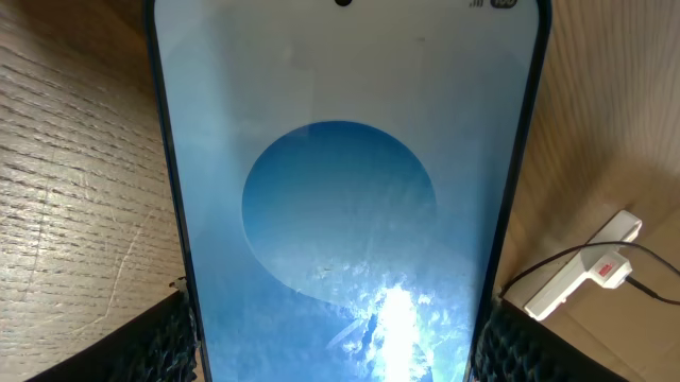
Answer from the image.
* **planar fingertip move to the phone seen at (345, 105):** 0cm right, then 6cm up
* **measured depth of the phone seen at (345, 105):** 7cm
